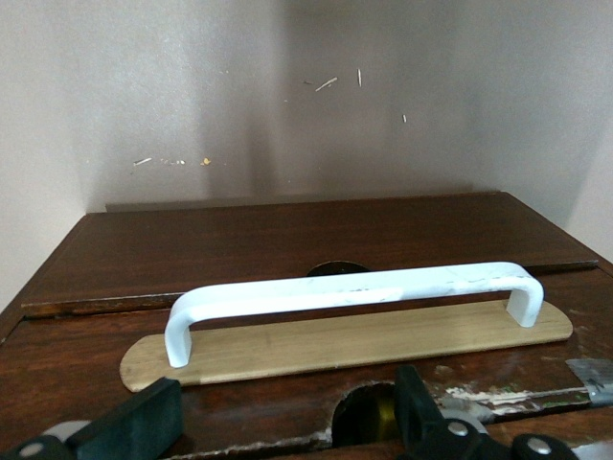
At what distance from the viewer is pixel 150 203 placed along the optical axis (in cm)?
28.0

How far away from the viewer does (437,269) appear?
160 millimetres

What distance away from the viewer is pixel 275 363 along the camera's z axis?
0.15 m

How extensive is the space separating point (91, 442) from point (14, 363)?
0.09 metres

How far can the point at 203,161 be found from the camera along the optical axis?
0.27 m

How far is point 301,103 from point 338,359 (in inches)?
7.09

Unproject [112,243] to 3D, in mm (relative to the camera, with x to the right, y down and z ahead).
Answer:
(-125, 6, 235)

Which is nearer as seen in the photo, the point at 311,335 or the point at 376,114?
the point at 311,335

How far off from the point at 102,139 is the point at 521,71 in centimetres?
30.5

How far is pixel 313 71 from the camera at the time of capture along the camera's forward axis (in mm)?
252

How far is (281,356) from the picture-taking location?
157 mm

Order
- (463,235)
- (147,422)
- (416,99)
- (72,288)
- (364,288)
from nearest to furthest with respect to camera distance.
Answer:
(147,422) < (364,288) < (72,288) < (463,235) < (416,99)

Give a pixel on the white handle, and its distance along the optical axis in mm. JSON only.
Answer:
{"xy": [350, 292], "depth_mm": 149}

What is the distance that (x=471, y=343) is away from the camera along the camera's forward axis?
0.16 metres

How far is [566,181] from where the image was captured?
327mm

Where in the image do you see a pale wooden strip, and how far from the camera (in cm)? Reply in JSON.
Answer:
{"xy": [345, 339], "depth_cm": 16.5}

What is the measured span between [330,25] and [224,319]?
0.641 feet

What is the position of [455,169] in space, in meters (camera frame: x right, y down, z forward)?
(0.120, -0.053, 0.304)

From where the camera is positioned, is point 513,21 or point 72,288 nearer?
point 72,288
